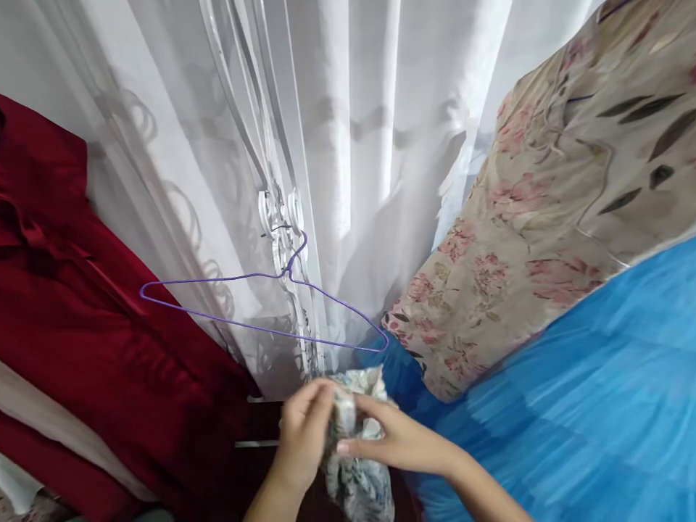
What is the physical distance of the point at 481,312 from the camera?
489 millimetres

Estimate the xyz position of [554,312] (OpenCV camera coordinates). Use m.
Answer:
(0.299, 0.098, 0.371)

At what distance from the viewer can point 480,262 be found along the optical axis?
1.685 ft

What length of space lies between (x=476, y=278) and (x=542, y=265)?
0.501ft

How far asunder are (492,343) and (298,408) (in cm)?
38.4

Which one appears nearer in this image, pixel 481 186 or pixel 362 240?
pixel 481 186

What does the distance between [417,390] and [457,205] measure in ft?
2.329

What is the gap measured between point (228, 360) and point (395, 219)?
3.101ft

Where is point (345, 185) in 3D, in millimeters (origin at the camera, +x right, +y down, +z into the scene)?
(-8, -231, 522)

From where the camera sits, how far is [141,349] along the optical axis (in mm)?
508

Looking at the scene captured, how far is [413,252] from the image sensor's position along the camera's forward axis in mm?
709

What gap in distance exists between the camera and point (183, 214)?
47.7 centimetres

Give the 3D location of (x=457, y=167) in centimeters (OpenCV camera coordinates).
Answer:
(25.8, -29.4, 56.4)

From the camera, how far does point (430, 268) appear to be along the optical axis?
635 millimetres

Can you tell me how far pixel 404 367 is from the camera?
0.758 m

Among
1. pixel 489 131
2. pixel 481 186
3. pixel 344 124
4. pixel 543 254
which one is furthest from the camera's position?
pixel 489 131

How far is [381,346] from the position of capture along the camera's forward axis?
2.791 ft

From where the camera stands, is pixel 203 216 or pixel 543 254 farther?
pixel 203 216

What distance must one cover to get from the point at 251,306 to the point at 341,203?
0.550 metres

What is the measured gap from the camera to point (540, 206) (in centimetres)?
39.5

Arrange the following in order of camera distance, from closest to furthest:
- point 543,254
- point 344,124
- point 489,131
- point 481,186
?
point 543,254 < point 344,124 < point 481,186 < point 489,131

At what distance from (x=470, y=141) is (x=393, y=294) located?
588 mm

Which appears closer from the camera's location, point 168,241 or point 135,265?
point 135,265
